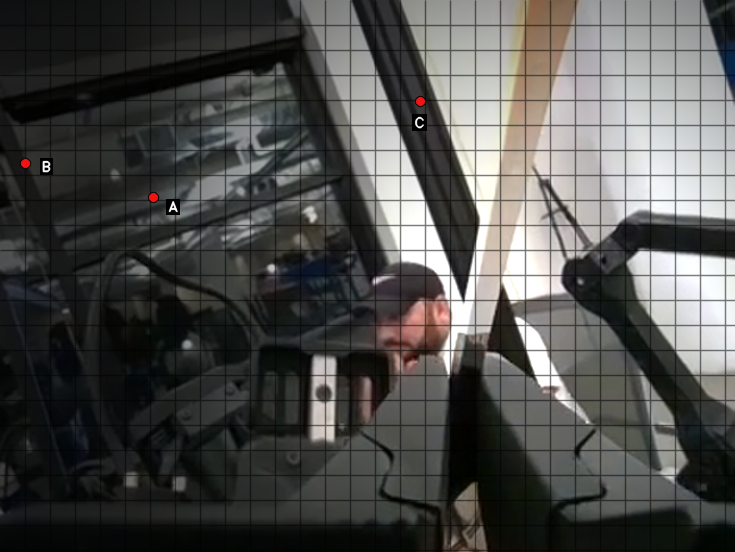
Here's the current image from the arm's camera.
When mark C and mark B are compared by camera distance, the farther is mark B.
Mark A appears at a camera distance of 131.0 inches.
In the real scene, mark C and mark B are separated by 113.5 inches, point to point.
